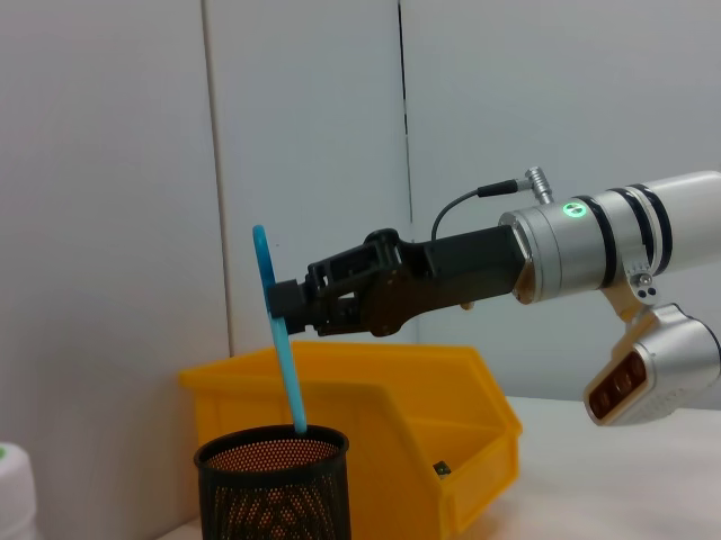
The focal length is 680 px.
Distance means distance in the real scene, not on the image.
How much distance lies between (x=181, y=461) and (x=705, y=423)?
1.693ft

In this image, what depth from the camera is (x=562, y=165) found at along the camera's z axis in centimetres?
85.2

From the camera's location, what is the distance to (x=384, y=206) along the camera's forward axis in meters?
0.87

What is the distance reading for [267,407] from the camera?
479mm

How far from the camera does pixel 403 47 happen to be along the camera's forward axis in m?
0.93

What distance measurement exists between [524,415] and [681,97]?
0.40 meters

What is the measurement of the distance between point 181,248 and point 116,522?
0.21 m

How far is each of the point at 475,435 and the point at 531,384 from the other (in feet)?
1.27

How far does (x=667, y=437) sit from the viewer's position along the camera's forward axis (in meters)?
0.67

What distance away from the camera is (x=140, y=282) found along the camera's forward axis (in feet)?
1.66

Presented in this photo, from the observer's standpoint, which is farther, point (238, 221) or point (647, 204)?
point (238, 221)

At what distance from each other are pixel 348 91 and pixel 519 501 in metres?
0.48

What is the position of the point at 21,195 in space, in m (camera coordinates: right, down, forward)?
(-0.203, -0.048, 0.425)

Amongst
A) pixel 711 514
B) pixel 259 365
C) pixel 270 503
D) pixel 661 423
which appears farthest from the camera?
pixel 661 423

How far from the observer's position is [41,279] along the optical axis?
17.17 inches

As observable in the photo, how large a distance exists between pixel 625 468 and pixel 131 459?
0.41 metres

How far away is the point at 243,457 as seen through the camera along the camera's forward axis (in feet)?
1.32

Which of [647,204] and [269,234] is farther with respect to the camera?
[269,234]

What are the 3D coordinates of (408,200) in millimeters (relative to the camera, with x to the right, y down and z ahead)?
(77, -101, 945)

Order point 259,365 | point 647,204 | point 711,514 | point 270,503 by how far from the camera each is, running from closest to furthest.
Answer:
point 270,503 → point 647,204 → point 711,514 → point 259,365

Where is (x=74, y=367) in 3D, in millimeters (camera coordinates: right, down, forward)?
(-183, 62, 457)

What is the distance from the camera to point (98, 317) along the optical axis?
473 millimetres

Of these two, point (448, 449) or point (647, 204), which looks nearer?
point (647, 204)
